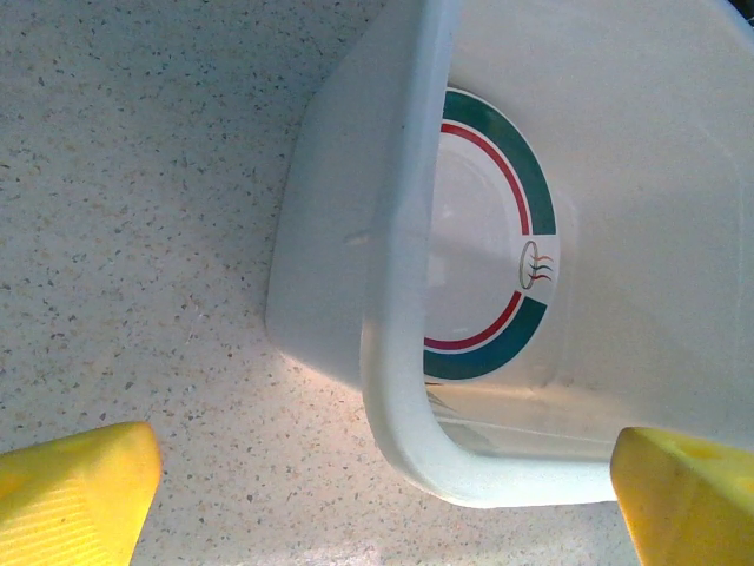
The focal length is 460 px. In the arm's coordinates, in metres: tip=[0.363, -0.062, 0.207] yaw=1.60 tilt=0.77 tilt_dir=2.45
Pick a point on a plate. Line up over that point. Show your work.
Plate: pixel (489, 236)
Spot straight below the gripper: (197, 366)
Gap right in the picture ~ 0.180 m
Gap up in the picture ~ 0.084 m
Picture right, in the arm's axes = (cos(yaw), sin(yaw)) = (cos(1.60), sin(1.60)) = (-0.029, 1.000)
Picture up, in the arm's axes = (-sin(yaw), cos(yaw)) = (-1.000, -0.029)
Move = gap right * picture right + gap up * picture up = 0.180 * (-0.029, 1.000) + 0.084 * (-1.000, -0.029) = (-0.089, 0.178) m
Target = tip + move = (0.363, -0.062) + (-0.089, 0.178) = (0.274, 0.116) m
Length of the move = sqrt((-0.089)**2 + 0.178**2) = 0.199 m
Lined up before the move (within 0.02 m)? 0.199 >= 0.02, so no
